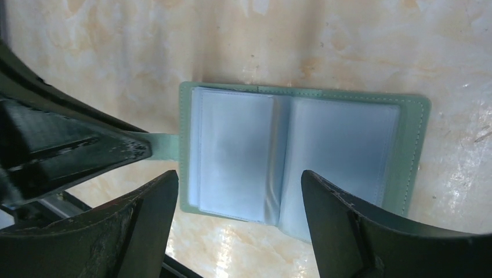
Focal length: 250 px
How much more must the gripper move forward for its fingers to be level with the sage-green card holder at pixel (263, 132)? 3.3 cm more.
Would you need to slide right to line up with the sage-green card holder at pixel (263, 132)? yep
